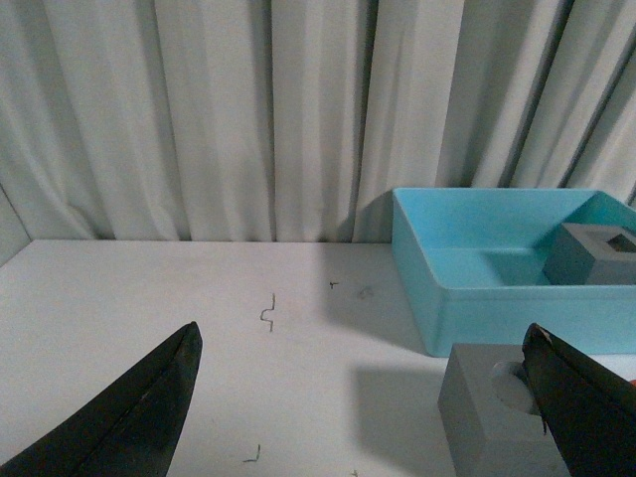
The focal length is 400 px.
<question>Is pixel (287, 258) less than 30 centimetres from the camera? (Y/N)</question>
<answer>N</answer>
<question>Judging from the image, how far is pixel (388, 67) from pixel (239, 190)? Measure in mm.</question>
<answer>261 millimetres</answer>
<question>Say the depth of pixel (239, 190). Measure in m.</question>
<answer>0.578 metres</answer>
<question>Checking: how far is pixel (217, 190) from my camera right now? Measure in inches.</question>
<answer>22.6 inches</answer>
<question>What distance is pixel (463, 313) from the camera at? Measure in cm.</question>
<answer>38.6 centimetres</answer>
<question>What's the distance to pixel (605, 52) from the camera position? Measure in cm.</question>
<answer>46.5 centimetres</answer>
